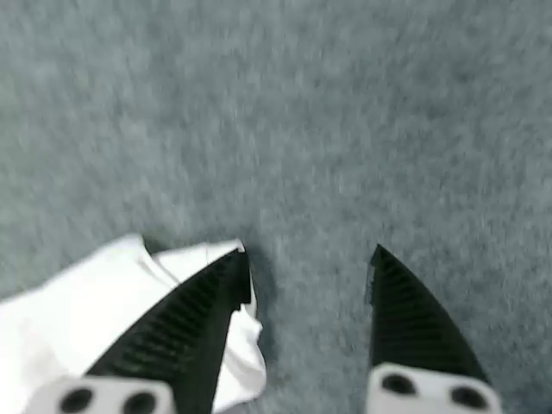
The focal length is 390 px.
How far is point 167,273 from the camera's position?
246mm

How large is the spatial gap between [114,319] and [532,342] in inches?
10.27

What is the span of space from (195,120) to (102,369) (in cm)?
19.9

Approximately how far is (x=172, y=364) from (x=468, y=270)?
217mm

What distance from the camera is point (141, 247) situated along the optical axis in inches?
9.93

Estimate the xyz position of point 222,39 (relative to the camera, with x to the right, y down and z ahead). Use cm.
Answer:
(-3.1, -10.6, 25.6)

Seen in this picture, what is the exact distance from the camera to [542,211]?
0.243 meters

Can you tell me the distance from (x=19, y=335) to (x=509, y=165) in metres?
0.331

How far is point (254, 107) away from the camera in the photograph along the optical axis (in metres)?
0.254

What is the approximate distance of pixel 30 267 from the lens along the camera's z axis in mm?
268

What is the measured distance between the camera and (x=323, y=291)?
249mm

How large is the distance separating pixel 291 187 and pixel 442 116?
0.103 meters

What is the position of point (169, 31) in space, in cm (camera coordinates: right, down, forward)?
(-6.7, -11.2, 26.0)

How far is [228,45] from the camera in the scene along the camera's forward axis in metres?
0.256

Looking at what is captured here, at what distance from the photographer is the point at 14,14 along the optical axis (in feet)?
0.891

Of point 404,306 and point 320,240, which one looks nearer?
point 404,306

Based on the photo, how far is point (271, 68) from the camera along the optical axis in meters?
0.253

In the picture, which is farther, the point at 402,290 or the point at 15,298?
the point at 15,298

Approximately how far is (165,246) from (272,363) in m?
0.103

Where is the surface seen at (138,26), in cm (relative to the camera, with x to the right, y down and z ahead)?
(-8.8, -11.6, 26.2)
